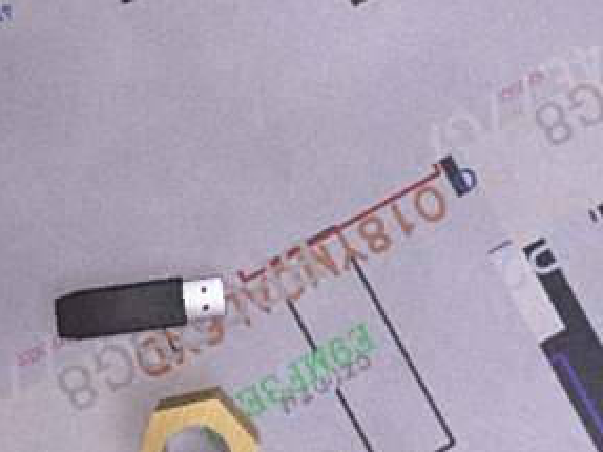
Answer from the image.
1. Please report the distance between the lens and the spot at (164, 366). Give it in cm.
Its depth is about 23.5 cm.
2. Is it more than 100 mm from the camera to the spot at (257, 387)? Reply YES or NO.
YES.
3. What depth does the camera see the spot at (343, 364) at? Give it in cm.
It's about 23.8 cm away.
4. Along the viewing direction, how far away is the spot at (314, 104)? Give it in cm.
About 23.7 cm.
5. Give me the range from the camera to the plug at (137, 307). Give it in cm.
About 22.7 cm from the camera.
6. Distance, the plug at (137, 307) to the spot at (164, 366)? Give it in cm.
Looks like 2.2 cm.
